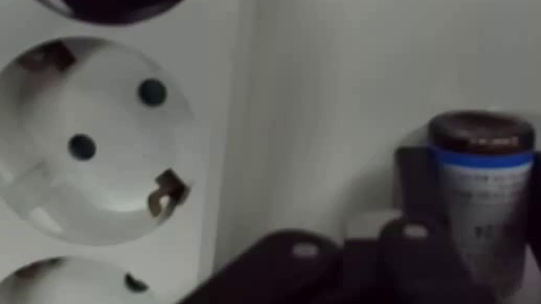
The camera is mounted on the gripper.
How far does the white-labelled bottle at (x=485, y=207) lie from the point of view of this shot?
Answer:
About 6.3 inches.
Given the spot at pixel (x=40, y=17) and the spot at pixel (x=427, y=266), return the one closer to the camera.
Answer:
The spot at pixel (x=427, y=266) is nearer the lens.
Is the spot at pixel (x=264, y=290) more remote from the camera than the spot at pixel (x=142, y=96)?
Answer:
no
